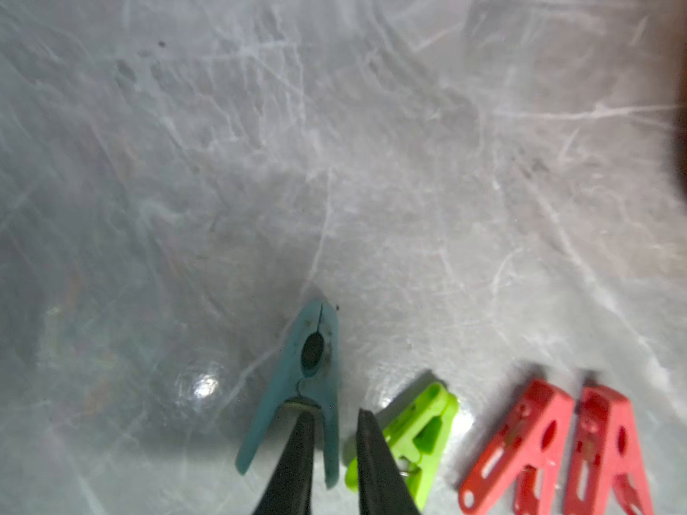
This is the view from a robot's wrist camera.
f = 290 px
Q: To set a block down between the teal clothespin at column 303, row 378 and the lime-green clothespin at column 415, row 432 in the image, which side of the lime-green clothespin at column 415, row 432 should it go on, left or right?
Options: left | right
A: left
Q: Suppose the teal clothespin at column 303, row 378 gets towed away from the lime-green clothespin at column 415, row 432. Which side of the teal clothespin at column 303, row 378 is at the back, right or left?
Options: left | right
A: right
